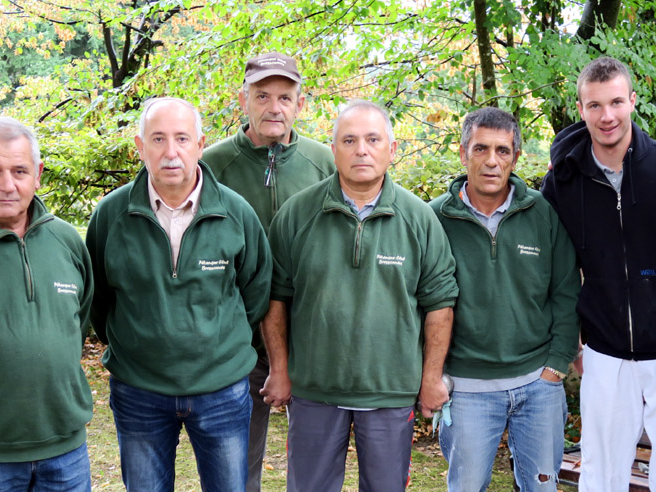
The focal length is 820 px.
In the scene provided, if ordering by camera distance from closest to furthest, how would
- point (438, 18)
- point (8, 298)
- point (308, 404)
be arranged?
1. point (8, 298)
2. point (308, 404)
3. point (438, 18)

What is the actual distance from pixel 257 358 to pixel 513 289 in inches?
47.8

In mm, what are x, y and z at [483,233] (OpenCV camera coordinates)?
(679, -55, 3531)

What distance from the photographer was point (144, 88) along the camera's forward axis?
28.7 feet

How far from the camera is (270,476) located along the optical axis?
5375 millimetres

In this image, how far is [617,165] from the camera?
11.2 ft

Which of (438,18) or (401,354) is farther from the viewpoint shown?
(438,18)

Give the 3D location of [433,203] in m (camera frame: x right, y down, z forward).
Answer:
(0.48, -0.19, 3.72)

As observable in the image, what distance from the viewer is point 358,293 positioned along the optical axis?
131 inches

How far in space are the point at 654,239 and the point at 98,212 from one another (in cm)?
229

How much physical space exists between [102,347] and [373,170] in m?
6.27

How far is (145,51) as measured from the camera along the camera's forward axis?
13.4m

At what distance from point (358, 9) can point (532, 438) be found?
4.66 metres

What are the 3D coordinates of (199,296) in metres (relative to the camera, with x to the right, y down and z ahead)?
(-0.50, 0.20, 3.28)

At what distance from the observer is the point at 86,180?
309 inches

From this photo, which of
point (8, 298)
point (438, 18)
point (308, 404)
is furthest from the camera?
point (438, 18)

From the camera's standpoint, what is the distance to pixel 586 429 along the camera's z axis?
3504mm

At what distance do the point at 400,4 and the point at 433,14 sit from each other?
72 centimetres

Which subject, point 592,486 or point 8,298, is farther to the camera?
point 592,486

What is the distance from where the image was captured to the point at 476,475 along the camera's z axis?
3536mm

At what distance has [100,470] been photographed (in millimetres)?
5447

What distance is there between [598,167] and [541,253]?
44cm

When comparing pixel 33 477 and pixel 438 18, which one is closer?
pixel 33 477
